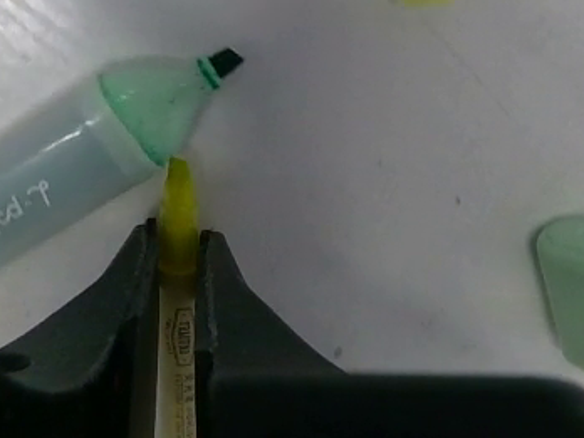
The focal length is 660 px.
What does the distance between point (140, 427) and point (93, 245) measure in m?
0.053

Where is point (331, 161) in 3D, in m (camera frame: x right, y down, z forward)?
(0.009, -0.013, 0.149)

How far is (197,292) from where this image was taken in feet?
0.412

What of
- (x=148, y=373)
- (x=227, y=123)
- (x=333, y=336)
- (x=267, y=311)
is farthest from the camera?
(x=333, y=336)

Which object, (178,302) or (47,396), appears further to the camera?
(178,302)

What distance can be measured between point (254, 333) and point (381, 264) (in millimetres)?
81

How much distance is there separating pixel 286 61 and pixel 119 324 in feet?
0.227

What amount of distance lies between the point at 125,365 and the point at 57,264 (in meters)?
0.072

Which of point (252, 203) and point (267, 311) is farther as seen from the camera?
point (252, 203)

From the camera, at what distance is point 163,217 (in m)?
0.139

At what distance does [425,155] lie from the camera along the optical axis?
15.3cm

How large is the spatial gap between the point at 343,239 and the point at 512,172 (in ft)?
0.138

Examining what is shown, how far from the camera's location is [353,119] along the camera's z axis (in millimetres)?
145

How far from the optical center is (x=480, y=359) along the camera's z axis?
187 mm

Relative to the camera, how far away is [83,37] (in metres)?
0.126

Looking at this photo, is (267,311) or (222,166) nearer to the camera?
(267,311)

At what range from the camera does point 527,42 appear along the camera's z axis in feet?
0.470

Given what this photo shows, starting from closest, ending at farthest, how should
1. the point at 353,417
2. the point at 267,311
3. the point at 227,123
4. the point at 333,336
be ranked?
the point at 353,417 < the point at 267,311 < the point at 227,123 < the point at 333,336

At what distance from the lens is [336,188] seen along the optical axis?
15.3cm

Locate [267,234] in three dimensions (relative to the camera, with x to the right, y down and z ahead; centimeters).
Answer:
(-0.6, 0.3, 15.6)

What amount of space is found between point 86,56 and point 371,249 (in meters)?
0.081

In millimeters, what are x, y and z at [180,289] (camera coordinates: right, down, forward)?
(-25, 16, 148)

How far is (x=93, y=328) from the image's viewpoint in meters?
0.088
